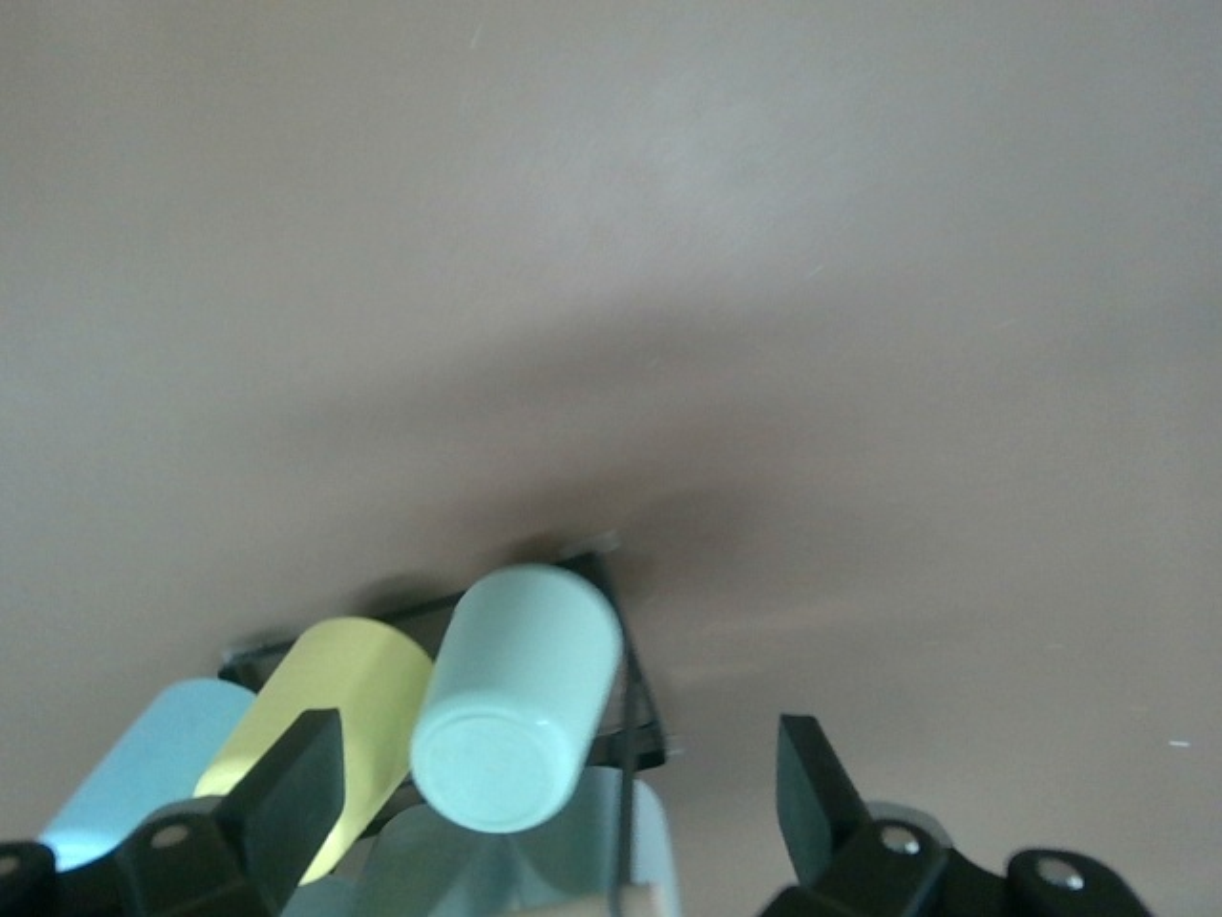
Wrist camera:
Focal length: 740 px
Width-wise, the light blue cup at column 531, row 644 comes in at 6.2 cm.
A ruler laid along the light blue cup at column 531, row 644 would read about 10.4 cm.
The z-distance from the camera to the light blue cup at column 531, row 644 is 27.4 cm.
